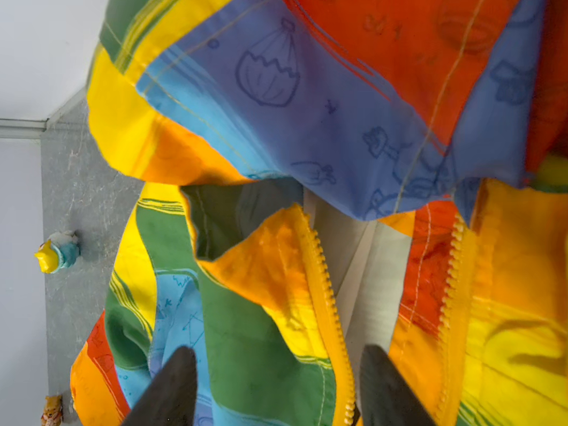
Depth to the spot at pixel (186,397), please. 9.0 centimeters.
Looking at this photo, what's the depth of the spot at pixel (365,96)? 11.5 centimeters.
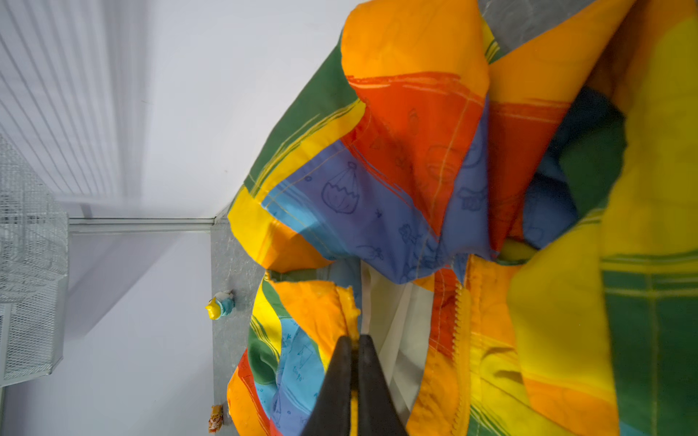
Depth to the spot at pixel (140,419), please. 61.3 centimeters.
Looking at this photo, what's the depth of the spot at pixel (219,243)? 65.4 centimeters.
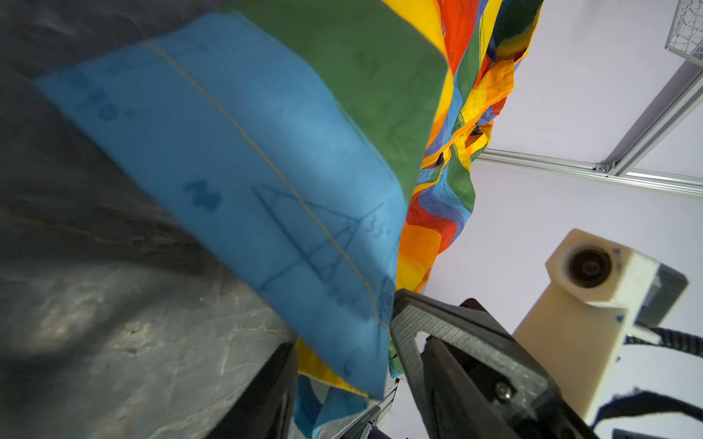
Depth to the spot at pixel (640,261), please. 11.4 centimeters.
Looking at this photo, what's the depth of the spot at pixel (592,169)? 72.9 centimeters.
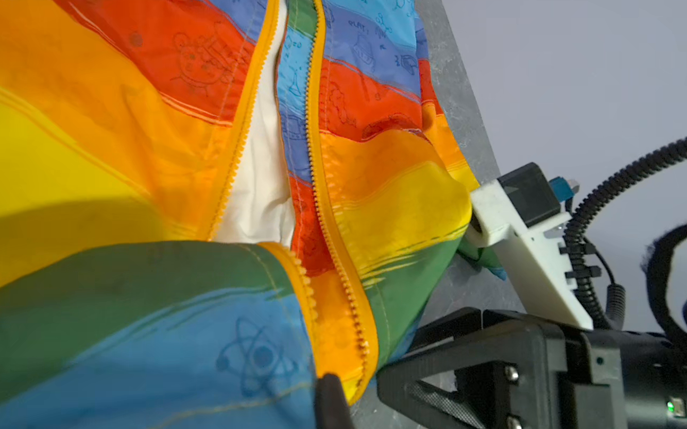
Depth to the spot at pixel (95,201), please. 13.2 centimeters.
Looking at this photo, what's the depth of the spot at pixel (566,232)? 19.5 centimeters.
